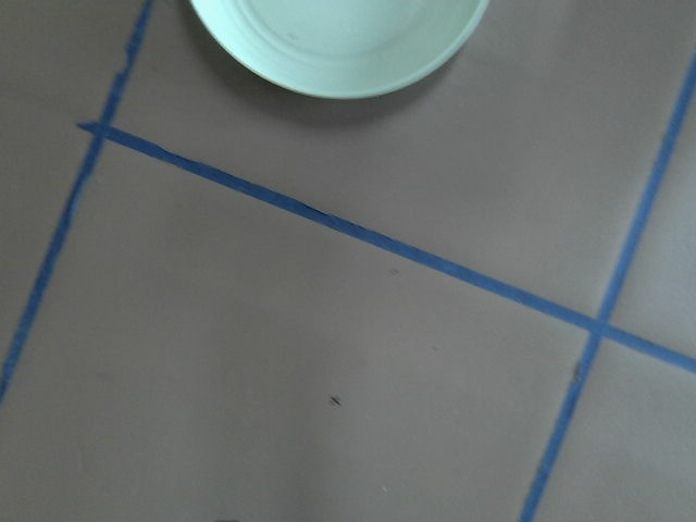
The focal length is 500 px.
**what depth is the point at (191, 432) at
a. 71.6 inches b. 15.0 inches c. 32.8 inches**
b.

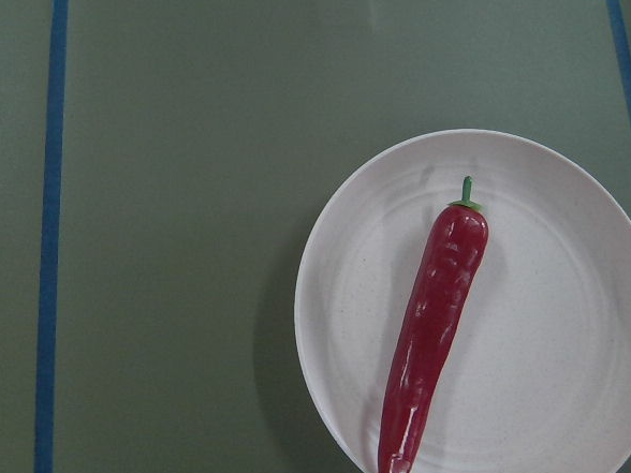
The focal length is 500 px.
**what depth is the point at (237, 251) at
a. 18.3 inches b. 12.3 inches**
b.

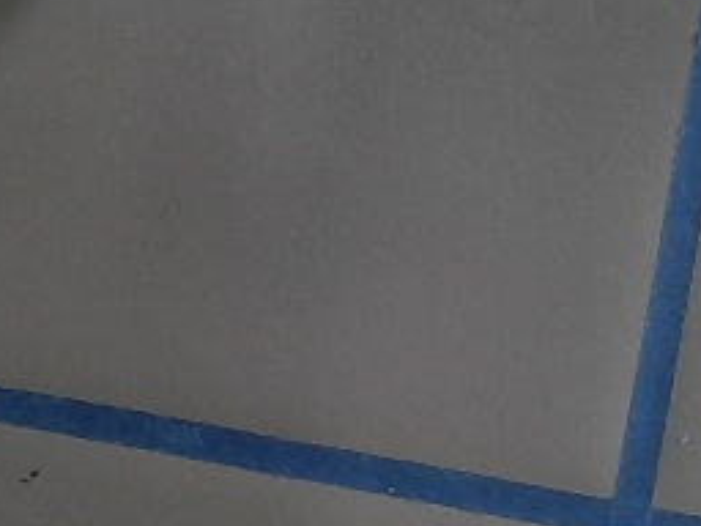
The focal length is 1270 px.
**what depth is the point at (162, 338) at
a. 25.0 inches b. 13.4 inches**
b.

